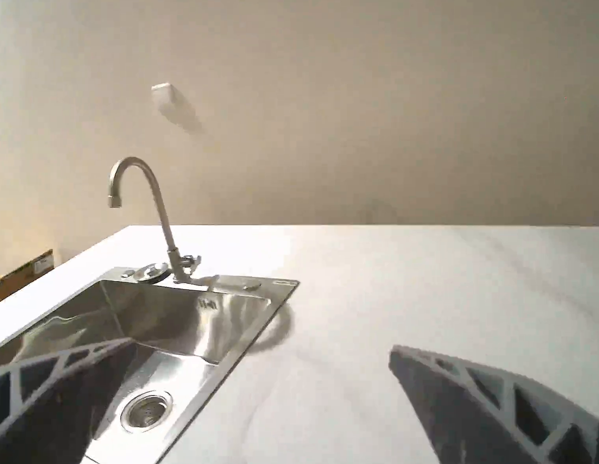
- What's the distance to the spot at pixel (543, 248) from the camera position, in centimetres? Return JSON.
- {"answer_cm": 69.9}
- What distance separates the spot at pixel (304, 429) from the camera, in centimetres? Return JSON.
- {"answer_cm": 42.5}
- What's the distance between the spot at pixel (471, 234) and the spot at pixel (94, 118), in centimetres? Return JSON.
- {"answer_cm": 137.1}
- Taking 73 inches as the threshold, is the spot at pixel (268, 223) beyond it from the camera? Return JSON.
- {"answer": false}
